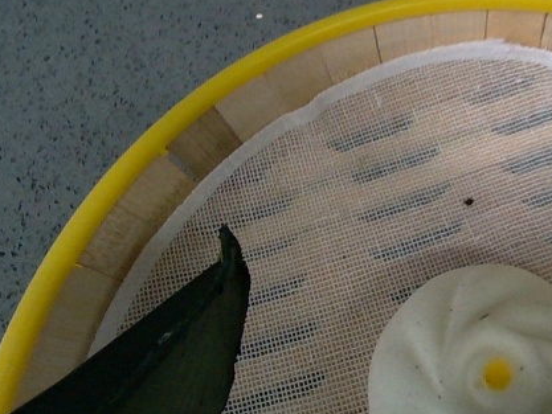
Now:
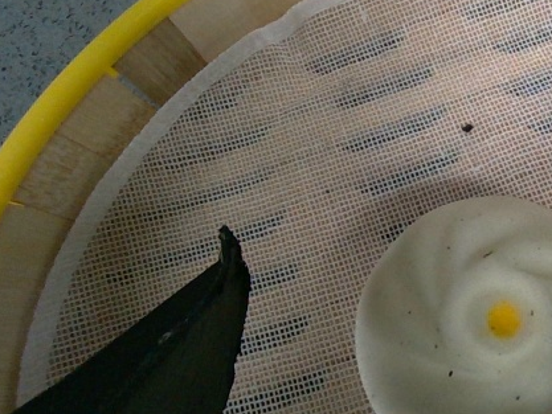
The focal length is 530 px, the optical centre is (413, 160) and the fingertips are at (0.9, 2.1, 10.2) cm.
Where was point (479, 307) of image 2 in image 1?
[477, 363]
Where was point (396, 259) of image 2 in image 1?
[405, 320]
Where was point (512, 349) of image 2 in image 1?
[505, 401]
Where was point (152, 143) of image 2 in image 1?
[192, 212]
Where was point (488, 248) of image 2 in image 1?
[485, 311]
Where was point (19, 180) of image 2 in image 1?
[83, 245]
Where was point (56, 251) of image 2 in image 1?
[105, 308]
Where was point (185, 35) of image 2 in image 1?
[226, 119]
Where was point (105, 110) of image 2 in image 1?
[155, 184]
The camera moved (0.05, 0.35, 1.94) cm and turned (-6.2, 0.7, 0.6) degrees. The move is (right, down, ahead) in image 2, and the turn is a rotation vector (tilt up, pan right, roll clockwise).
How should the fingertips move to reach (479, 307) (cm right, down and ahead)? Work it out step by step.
Same point in image 1: (477, 363)
Lens distortion: small
Corrected for the turn = (477, 363) rotated by (6.2, -0.7, -0.6) degrees = (470, 299)
Shift in x = 470 − 479 = -9 px, too small to triangulate
Depth ≈ 9.5 cm
Right of the camera = (x − centre x) × depth ÷ focal length = (479 − 413) × 9.5 ÷ 530 = 1.2 cm
Down from the camera = (y − centre y) × depth ÷ focal length = (307 − 160) × 9.5 ÷ 530 = 2.6 cm
From the fingertips = (right, down, depth) − fingertips = (1.2, 2.6, 9.5) − (0.9, 2.1, 10.2) = (0.3, 0.5, -0.7) cm
Would the fingertips close on that exact spot? yes
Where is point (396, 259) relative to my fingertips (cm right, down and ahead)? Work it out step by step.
Same point in image 1: (405, 320)
Lens distortion: small
Corrected for the turn = (405, 320) rotated by (6.2, -0.7, -0.6) degrees = (400, 259)
Shift in x = 400 − 396 = 4 px, too small to triangulate
Depth ≈ 10.8 cm
Right of the camera = (x − centre x) × depth ÷ focal length = (396 − 413) × 10.8 ÷ 530 = -0.3 cm
Down from the camera = (y − centre y) × depth ÷ focal length = (259 − 160) × 10.8 ÷ 530 = 2.0 cm
From the fingertips = (right, down, depth) − fingertips = (-0.3, 2.0, 10.8) − (0.9, 2.1, 10.2) = (-1.2, -0.1, 0.6) cm
Would the fingertips close on that exact spot? maybe
